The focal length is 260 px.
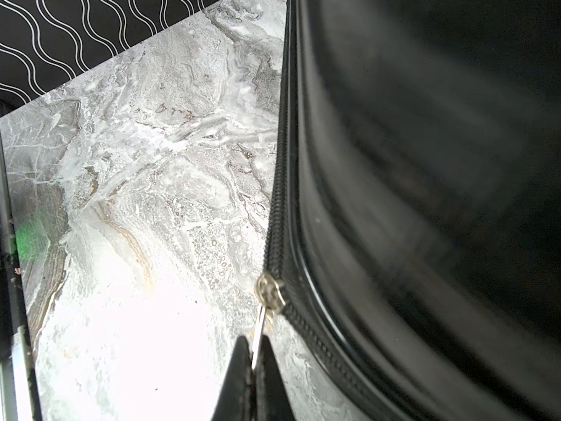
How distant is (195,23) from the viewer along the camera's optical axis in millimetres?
403

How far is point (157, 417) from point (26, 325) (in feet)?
0.449

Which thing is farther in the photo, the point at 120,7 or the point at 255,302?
the point at 120,7

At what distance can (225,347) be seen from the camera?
7.16 inches

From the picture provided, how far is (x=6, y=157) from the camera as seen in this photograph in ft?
0.946

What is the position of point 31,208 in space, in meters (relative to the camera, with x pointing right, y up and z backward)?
(-0.265, 0.001, -0.249)

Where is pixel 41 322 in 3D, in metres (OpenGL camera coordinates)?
(-0.197, -0.086, -0.194)

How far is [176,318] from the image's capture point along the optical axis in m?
0.193

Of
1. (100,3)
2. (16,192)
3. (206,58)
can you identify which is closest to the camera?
(16,192)

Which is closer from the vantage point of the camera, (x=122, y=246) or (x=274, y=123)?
(x=122, y=246)

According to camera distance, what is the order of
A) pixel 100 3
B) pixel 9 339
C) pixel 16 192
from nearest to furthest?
1. pixel 9 339
2. pixel 16 192
3. pixel 100 3

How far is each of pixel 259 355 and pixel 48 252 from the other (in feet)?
0.842

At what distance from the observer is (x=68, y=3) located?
1.197ft

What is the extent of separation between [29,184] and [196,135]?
19.7 cm

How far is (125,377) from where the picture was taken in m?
0.175

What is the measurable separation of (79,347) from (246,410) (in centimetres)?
19.7

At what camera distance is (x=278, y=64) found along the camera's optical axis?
1.097 feet

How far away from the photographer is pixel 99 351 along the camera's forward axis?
0.183 meters

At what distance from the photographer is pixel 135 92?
32.9 cm

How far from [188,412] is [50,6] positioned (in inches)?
21.13

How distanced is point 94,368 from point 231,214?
0.150 m

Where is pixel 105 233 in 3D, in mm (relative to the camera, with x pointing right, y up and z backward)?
(-168, -21, -231)
